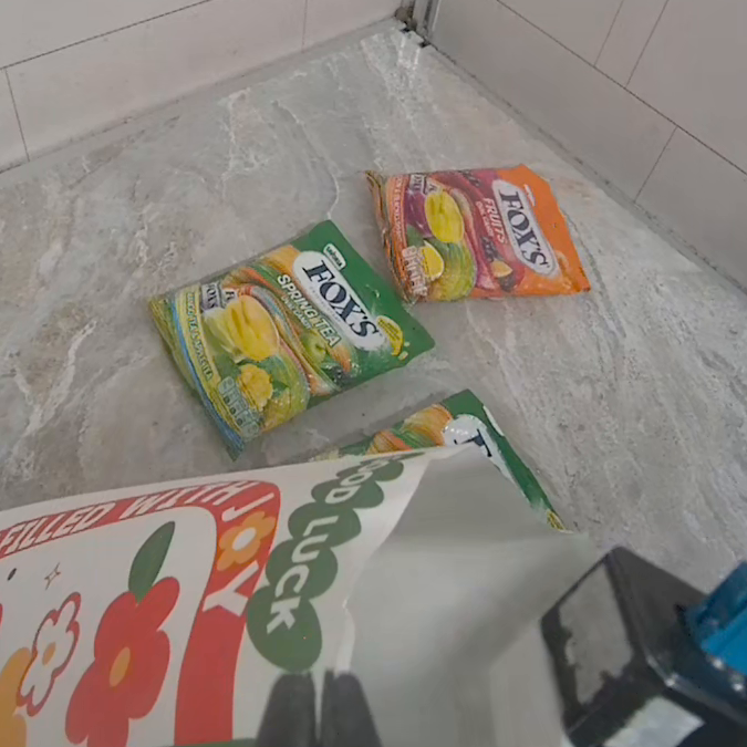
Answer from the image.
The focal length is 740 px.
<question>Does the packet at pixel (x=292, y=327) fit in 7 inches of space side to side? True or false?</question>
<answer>true</answer>
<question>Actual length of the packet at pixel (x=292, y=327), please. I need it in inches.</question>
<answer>6.4 inches</answer>
